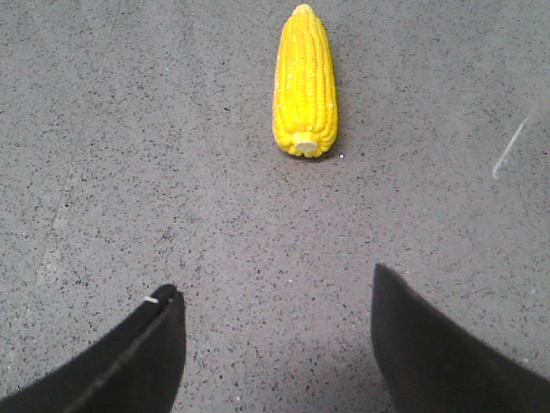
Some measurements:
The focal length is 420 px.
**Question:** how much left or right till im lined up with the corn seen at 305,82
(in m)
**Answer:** right 0.021 m

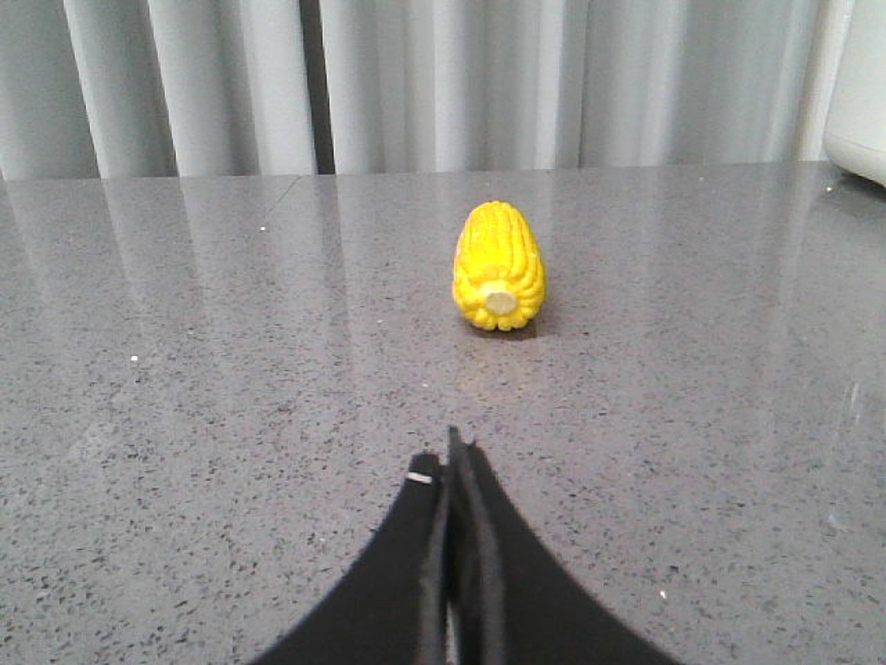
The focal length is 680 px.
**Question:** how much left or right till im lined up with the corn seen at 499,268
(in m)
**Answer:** right 0.027 m

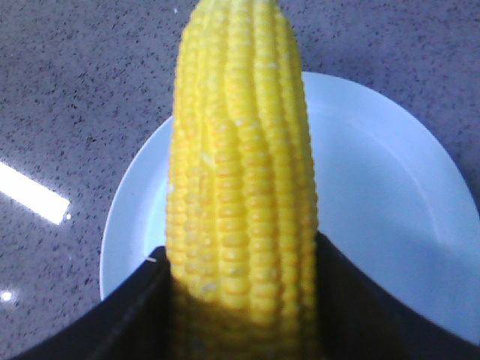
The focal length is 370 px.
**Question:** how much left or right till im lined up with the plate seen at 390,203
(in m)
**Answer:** right 0.072 m

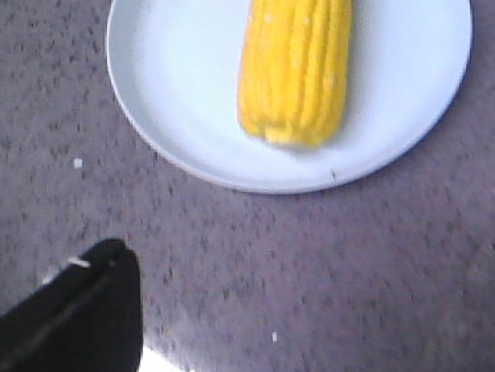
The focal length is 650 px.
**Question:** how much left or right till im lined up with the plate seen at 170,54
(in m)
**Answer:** left 0.086 m

